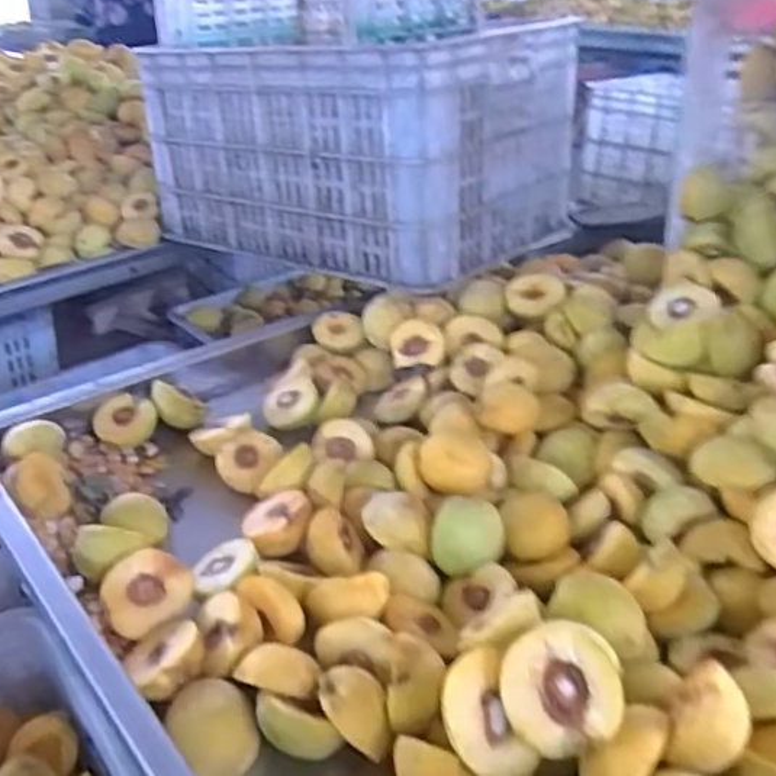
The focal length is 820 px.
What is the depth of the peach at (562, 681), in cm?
44.2
